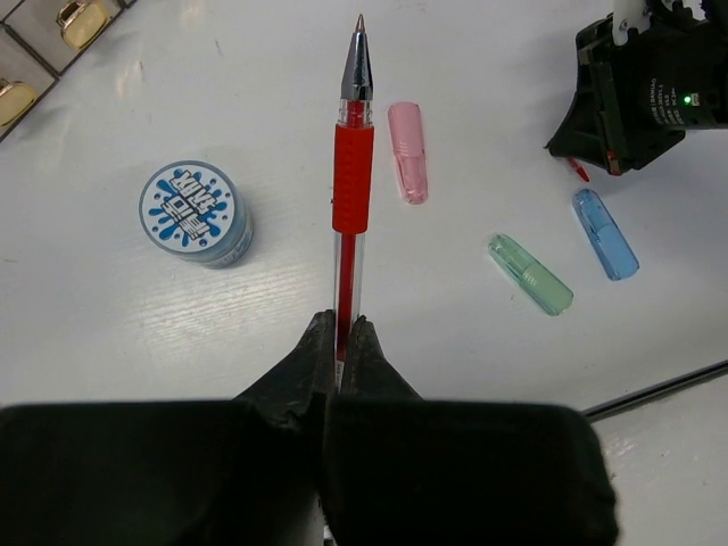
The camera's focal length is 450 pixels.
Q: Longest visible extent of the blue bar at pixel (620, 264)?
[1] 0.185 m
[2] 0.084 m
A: 2
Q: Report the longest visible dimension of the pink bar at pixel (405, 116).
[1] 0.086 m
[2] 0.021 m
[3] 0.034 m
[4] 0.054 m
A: 1
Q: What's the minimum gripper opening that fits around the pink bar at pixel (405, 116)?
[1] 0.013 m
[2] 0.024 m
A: 2
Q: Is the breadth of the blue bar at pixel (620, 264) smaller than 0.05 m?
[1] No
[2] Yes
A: 2
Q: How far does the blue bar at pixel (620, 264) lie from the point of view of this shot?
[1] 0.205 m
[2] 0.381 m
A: 2
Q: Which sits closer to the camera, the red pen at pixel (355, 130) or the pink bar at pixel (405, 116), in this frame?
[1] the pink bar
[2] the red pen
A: 2
